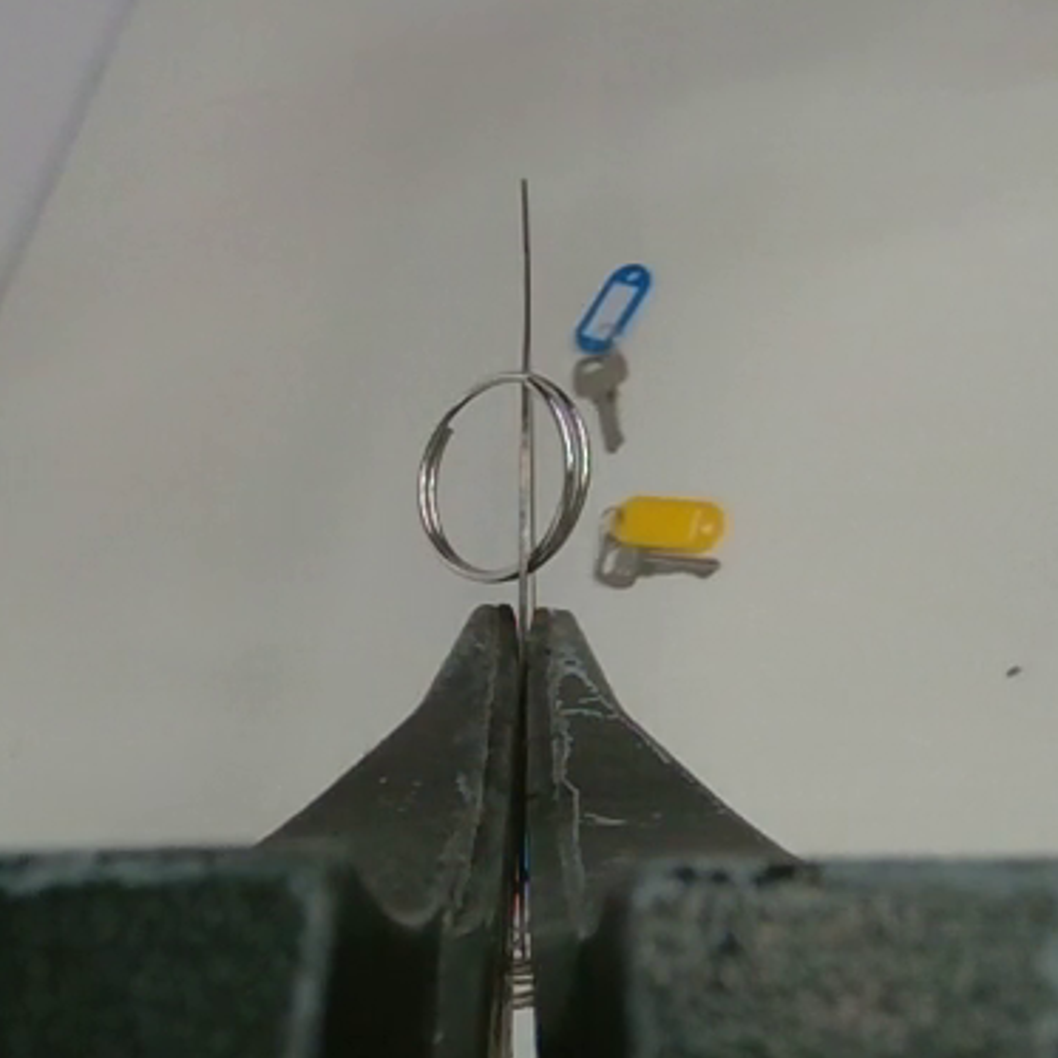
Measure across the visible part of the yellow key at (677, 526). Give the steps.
Actual span: about 4.7 cm
Endpoints: (611, 526), (724, 526)
Span in the image = 724 - 611 = 113 px
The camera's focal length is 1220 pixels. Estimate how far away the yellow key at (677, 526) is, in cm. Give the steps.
Depth = focal length * actual span / span in the image = 1220 * 4.7 / 113 = 50.7 cm
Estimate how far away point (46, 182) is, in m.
0.858
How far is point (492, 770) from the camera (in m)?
0.095
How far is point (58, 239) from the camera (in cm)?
81.4
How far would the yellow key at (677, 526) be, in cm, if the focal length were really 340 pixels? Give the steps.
Depth = focal length * actual span / span in the image = 340 * 4.7 / 113 = 14.1 cm
